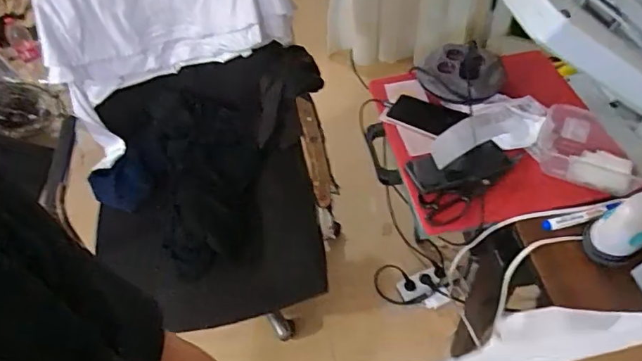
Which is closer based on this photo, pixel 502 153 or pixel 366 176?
pixel 502 153

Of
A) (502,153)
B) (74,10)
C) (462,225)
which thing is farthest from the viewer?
(74,10)

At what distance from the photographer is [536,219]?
80.5cm

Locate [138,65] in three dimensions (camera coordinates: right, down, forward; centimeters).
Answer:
(-48.1, -30.4, 126.4)

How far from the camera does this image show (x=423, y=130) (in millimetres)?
916

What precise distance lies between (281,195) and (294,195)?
3.7 centimetres

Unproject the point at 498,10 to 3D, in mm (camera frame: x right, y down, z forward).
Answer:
(756, -728, 2062)

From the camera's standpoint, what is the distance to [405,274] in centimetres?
155.9

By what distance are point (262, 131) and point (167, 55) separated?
321mm

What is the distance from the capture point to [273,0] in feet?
3.804

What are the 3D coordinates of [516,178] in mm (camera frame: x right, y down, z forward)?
(331, -4, 836)

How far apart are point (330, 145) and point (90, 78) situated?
38.23 inches

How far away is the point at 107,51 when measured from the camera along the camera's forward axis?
1202 millimetres

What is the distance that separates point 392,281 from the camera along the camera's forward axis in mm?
1552

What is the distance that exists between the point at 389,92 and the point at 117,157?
2.592ft

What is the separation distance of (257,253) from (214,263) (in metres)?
0.114

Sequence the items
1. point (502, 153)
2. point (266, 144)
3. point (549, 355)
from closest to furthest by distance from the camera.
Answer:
point (549, 355)
point (502, 153)
point (266, 144)

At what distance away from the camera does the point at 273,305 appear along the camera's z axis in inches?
47.37

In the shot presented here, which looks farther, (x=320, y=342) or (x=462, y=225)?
(x=320, y=342)

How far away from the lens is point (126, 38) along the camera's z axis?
1.209 metres

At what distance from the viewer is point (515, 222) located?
81.2 cm

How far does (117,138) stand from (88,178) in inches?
5.33

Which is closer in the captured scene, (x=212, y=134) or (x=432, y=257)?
(x=212, y=134)
